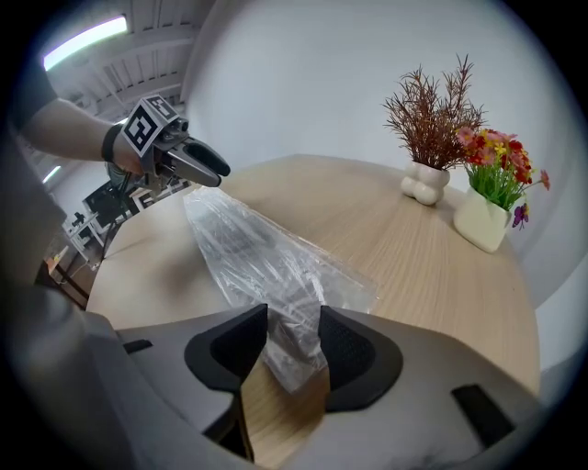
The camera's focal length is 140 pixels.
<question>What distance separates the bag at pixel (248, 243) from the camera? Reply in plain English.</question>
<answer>16.0 centimetres from the camera.</answer>
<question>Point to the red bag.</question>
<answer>I don't see a red bag.</answer>
